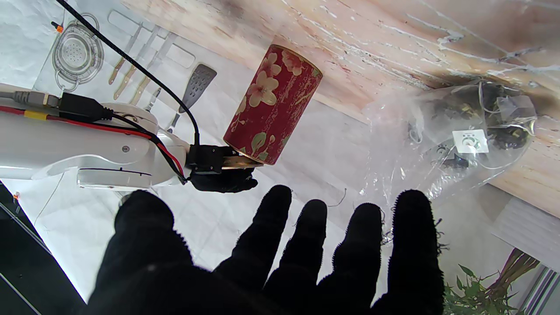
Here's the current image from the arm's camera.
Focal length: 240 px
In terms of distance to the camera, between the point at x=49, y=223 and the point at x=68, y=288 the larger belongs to the point at x=68, y=288.
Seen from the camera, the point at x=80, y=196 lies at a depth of 81.6 cm.
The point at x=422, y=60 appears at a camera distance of 19.6 cm.
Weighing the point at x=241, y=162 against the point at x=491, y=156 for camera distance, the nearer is the point at x=491, y=156.
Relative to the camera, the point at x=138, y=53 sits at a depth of 82.2 cm.
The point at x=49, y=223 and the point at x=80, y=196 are 17.6 cm apart.
